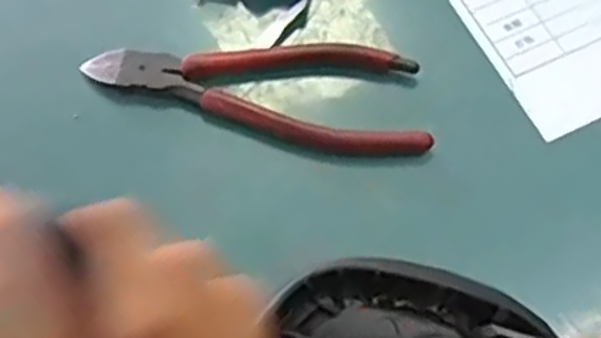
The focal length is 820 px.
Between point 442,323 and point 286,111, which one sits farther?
point 286,111

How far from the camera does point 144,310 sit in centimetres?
18.4

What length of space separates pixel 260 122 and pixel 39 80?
11.1cm

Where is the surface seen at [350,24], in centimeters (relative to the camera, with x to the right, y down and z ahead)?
(2.4, -7.1, 40.1)

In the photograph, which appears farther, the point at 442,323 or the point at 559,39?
the point at 559,39

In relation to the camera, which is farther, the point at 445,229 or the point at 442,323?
the point at 445,229

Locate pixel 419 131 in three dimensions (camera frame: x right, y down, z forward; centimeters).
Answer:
(5.3, -1.7, 37.0)

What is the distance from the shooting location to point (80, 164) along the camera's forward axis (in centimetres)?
37.8

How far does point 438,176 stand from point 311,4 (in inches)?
4.21

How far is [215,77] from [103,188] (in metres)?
0.072

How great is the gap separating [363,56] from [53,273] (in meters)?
0.239

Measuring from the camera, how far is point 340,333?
0.287 meters

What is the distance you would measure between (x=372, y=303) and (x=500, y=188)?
0.117 meters

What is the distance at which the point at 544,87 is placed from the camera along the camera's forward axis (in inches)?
15.27

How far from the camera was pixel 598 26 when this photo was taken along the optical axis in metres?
0.403

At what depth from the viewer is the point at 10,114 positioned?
1.258 feet

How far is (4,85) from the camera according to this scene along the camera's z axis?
1.271 feet

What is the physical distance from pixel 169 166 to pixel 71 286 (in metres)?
0.205

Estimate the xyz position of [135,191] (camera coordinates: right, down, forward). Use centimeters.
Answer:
(-7.5, 1.0, 37.6)

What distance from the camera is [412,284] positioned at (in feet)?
0.949

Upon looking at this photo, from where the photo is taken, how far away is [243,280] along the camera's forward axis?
0.680ft
